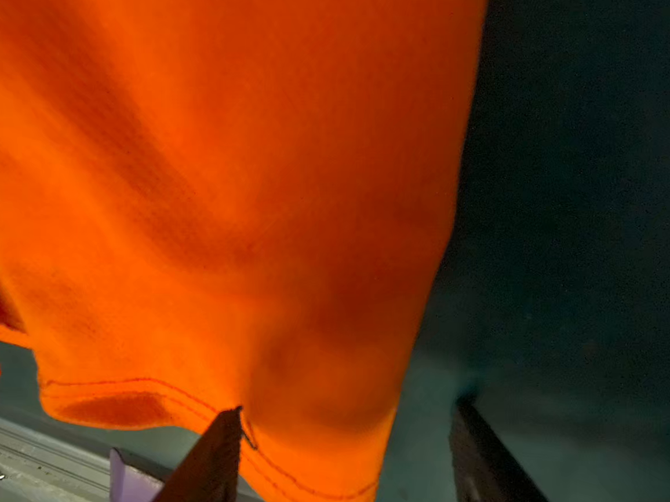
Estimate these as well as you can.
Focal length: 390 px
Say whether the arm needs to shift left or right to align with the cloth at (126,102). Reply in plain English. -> From the hand's current position, the cloth is to the left.
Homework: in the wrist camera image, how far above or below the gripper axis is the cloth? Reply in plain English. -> Relative to where the jaws point in the wrist view, the cloth is 7.4 centimetres up.
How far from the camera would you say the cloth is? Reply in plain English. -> The distance from the camera to the cloth is 6.3 centimetres.
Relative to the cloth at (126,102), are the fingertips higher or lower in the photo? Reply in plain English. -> In the photo, the fingertips appear lower than the cloth at (126,102).
